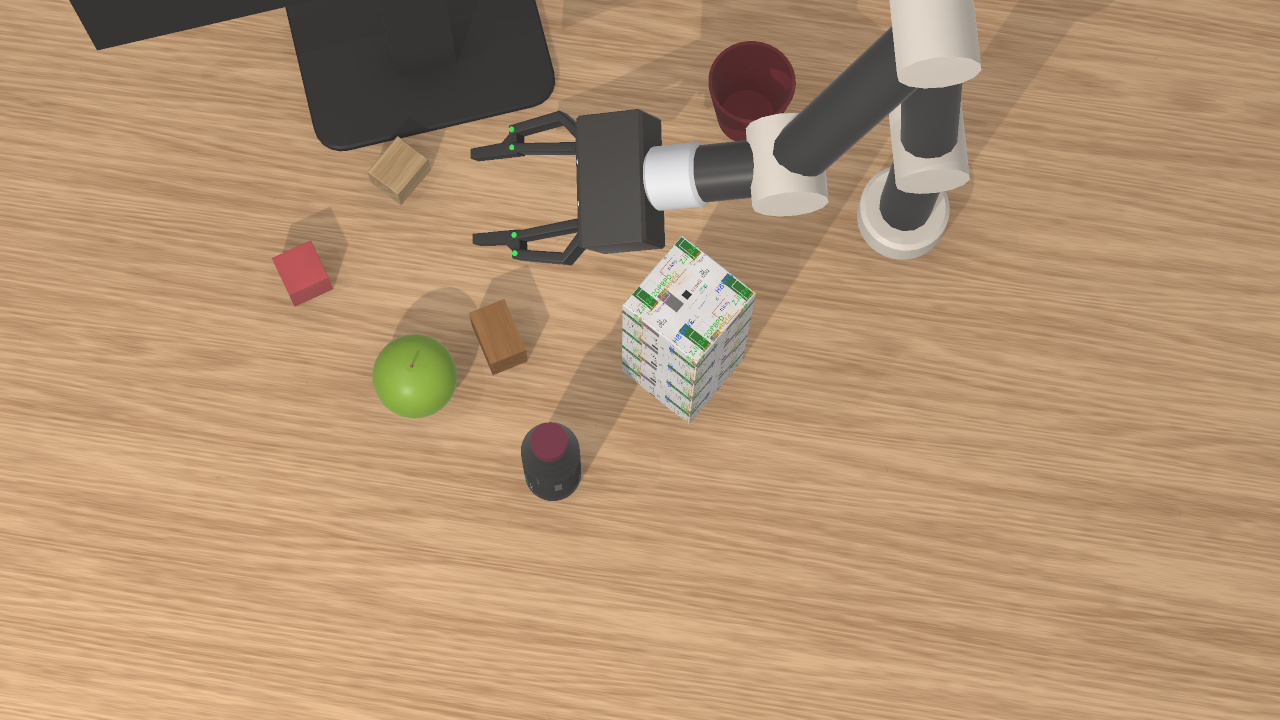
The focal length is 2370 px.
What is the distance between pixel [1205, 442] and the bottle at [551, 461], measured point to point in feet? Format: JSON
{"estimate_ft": 1.9}
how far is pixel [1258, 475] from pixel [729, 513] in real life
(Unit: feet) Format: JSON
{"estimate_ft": 1.5}
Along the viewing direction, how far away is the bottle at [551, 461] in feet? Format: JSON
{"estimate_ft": 6.3}
